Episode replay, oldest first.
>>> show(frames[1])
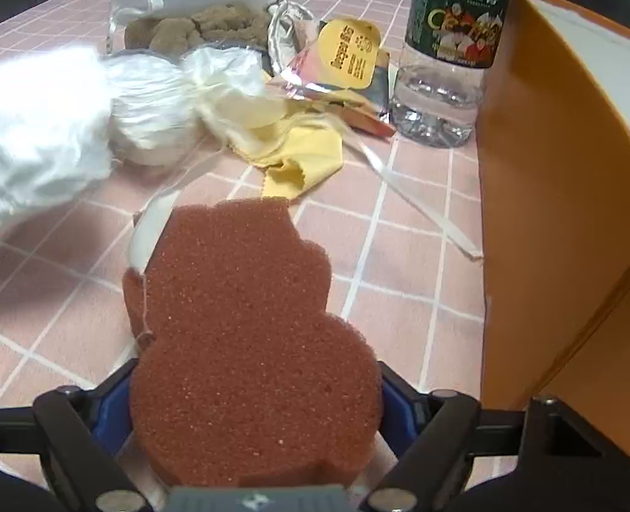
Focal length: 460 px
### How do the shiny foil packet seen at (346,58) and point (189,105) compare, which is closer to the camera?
Point (189,105) is nearer the lens.

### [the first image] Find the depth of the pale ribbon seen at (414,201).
It's about 0.266 m away.

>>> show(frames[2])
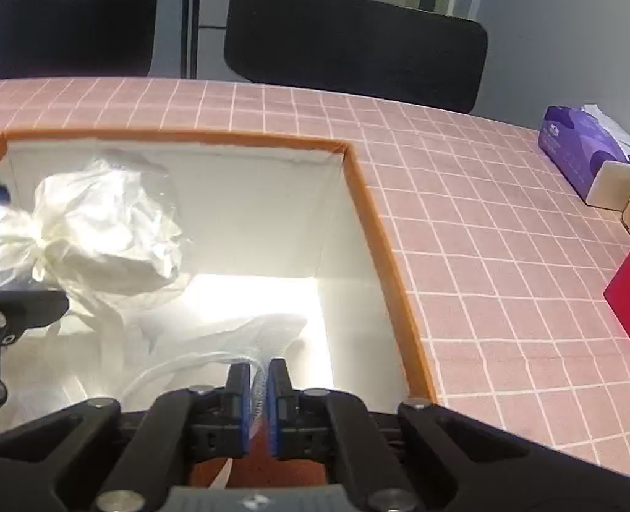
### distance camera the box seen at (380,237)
Roughly 0.213 m.

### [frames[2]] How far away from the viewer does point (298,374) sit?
Estimated at 0.275 m.

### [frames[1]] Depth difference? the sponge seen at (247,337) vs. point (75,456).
0.063 m more distance.

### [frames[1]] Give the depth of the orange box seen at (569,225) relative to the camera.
Depth: 0.141 m.

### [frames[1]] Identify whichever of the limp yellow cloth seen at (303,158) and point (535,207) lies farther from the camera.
That would be the limp yellow cloth seen at (303,158).

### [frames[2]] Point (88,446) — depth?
Depth: 0.067 m.

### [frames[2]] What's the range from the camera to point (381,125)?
Depth: 0.579 m.

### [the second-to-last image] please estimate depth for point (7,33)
Somewhere near 0.433 m.

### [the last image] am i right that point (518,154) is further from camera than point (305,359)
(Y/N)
Y

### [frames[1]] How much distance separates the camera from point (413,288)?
Estimated at 0.219 m.

